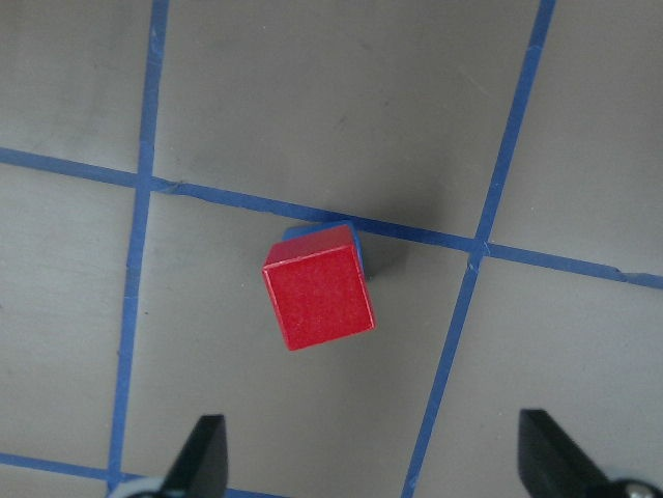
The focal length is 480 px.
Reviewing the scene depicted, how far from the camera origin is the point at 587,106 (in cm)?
32.0

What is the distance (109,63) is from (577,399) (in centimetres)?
41.5

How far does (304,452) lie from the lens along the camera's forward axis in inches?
15.07

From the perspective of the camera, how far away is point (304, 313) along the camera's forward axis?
0.827 ft

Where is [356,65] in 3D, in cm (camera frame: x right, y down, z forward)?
(1.5, -11.8, 31.0)

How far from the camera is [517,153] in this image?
1.073ft

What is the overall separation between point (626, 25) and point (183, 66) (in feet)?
0.935

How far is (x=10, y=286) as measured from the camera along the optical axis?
1.120 feet

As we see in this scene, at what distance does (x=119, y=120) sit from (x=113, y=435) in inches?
9.37

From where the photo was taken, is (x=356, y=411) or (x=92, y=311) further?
(x=356, y=411)

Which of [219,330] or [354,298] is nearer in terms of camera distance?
[354,298]

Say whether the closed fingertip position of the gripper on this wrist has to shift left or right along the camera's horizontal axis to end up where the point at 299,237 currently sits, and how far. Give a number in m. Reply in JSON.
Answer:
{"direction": "left", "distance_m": 0.032}

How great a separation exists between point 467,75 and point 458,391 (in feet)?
0.758

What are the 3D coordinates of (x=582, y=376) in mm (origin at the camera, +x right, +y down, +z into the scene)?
(192, 98, 372)

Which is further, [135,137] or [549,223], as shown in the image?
[549,223]

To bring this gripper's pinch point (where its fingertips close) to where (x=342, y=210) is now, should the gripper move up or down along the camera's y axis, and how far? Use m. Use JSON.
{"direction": "up", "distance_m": 0.085}

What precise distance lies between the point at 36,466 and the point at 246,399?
178mm

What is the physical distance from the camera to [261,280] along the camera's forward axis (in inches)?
13.61

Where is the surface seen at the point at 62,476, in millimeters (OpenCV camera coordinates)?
(-216, 181, 382)

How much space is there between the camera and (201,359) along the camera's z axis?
0.360 meters

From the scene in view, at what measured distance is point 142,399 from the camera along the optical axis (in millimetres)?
367

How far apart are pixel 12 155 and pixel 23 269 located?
0.079 meters

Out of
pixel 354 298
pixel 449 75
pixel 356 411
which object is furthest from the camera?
pixel 356 411

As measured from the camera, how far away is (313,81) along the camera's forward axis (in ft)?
1.023

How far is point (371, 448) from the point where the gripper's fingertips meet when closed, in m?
0.246

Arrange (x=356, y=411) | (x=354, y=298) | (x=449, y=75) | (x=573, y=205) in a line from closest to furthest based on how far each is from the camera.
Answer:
(x=354, y=298)
(x=449, y=75)
(x=573, y=205)
(x=356, y=411)

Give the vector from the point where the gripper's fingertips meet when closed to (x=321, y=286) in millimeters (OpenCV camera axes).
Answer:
(-18, -38, 88)
